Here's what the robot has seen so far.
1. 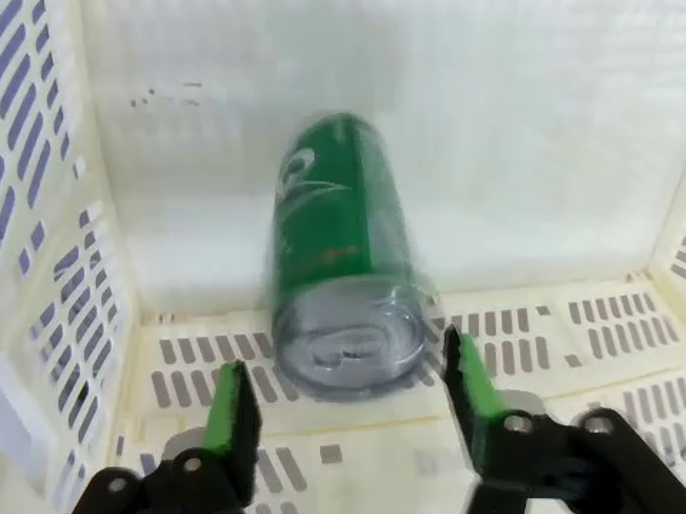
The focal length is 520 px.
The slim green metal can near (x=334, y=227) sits 16.6 cm from the camera.
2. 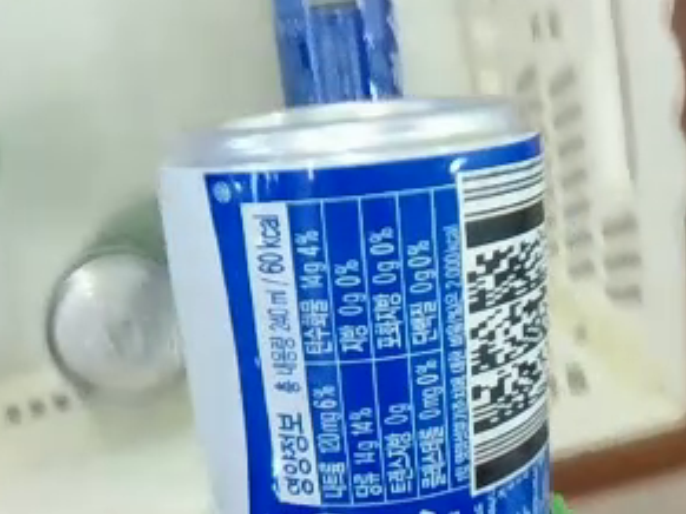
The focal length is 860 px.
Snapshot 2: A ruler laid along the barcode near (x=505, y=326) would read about 4.0 cm.
